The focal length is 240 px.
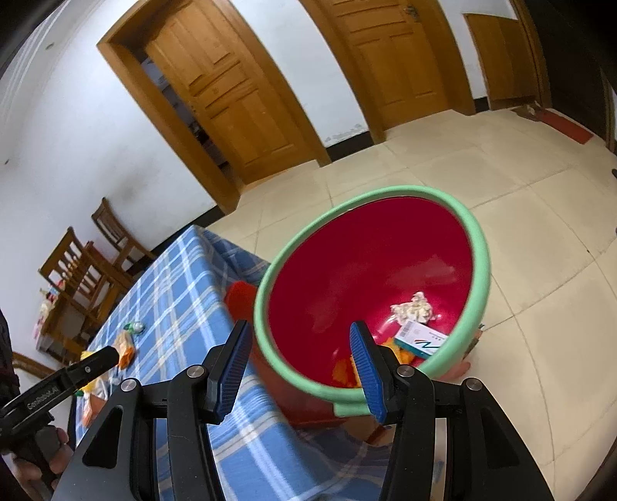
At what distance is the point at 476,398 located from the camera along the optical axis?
0.056m

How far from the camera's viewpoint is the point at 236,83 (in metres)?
1.379

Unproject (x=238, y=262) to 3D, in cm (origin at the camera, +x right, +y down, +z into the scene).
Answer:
(-16.5, -0.3, 59.4)

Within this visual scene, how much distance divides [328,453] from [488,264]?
252 millimetres

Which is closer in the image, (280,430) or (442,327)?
(280,430)

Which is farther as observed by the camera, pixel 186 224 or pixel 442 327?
pixel 186 224

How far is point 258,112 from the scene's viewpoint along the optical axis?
157.5cm

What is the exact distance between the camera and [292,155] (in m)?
1.830

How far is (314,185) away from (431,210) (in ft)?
4.493

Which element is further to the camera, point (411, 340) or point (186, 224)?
point (186, 224)

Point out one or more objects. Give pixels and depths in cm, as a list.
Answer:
- basin (482, 247): 14.7 cm
- crumpled paper wad (412, 308): 37.5 cm
- white-and-teal box (422, 340): 33.1 cm

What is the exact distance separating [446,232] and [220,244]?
484 mm

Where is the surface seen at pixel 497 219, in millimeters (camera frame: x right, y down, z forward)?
(777, -176, 709)

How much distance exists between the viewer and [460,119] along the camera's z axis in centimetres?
128.5

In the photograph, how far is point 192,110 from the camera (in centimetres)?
159.7

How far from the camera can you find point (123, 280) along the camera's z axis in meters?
1.437

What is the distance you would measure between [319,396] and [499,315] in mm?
679

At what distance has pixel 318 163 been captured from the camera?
167.0 centimetres
